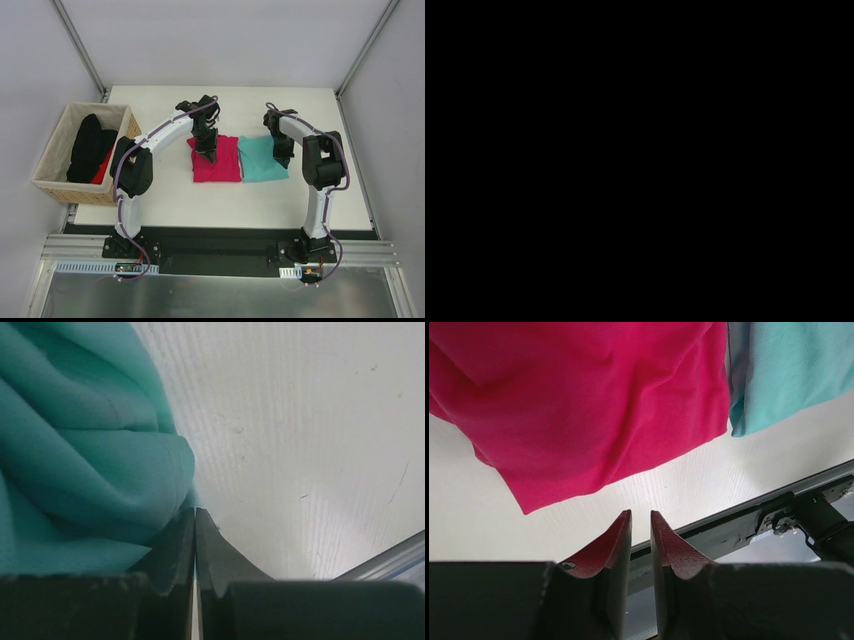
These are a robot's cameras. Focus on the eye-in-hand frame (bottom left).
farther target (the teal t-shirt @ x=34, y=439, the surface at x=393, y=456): The surface at x=393, y=456
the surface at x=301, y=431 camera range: 166 millimetres
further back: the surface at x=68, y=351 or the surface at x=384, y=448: The surface at x=384, y=448
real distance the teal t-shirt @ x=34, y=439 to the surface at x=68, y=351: 23 millimetres
